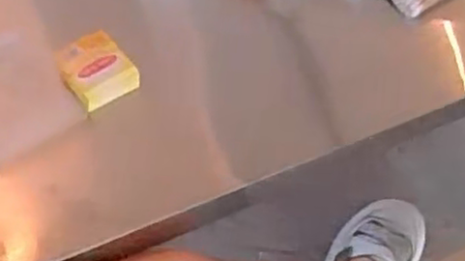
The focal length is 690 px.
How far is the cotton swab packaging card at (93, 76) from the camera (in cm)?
46.2
